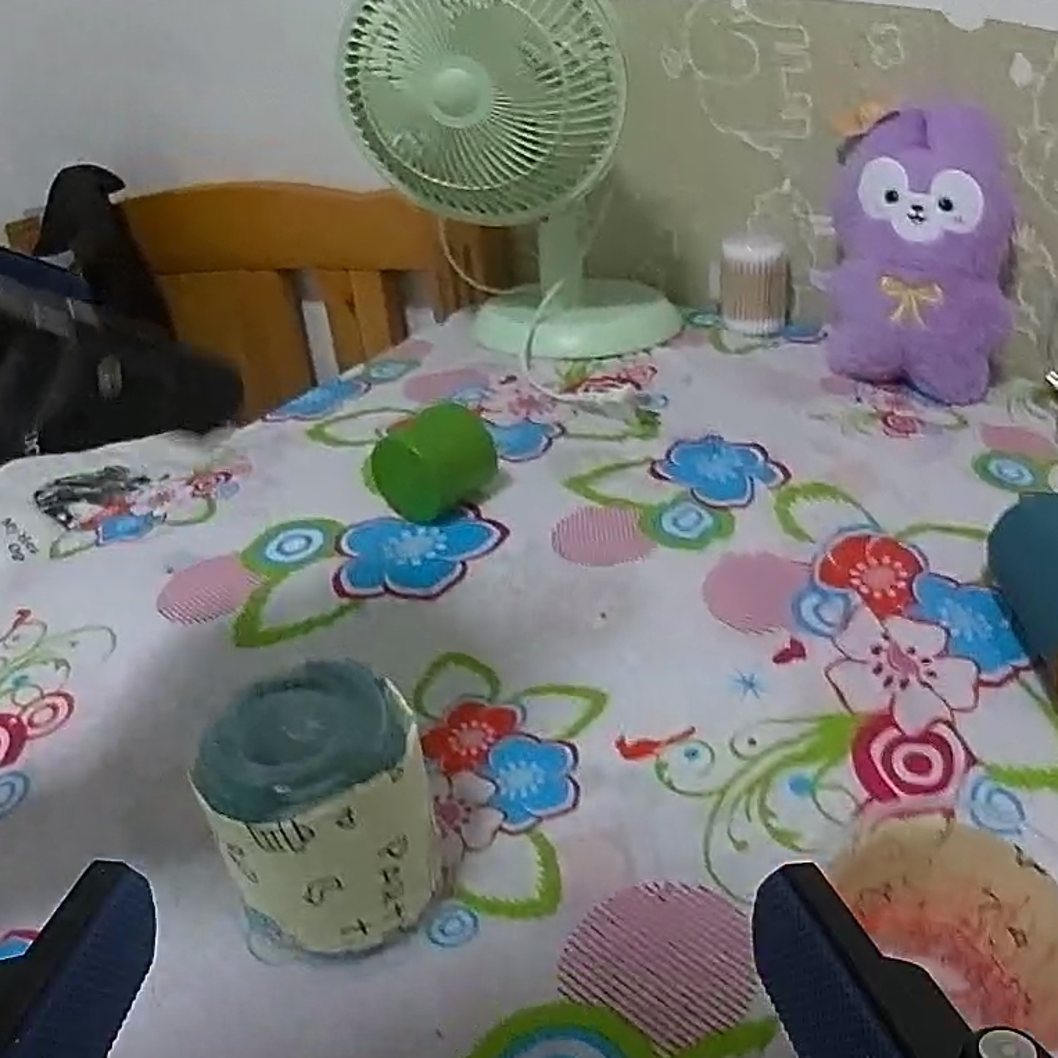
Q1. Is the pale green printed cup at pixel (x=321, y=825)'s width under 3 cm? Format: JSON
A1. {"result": false}

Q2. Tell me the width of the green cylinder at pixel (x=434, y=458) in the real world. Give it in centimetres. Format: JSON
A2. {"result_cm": 6.9}

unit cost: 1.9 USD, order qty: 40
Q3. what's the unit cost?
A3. 1.9 USD

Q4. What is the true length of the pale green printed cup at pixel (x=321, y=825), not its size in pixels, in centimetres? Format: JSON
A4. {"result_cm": 8.7}

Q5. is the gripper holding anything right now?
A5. No, it's empty

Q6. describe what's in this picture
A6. A gripper is open over a table with a floral cloth, on which are a pale green fan, a purple plush toy, a tub of cotton swabs and a few cylindrical objects, with a wooden chair behind.

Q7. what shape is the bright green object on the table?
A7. A cylinder

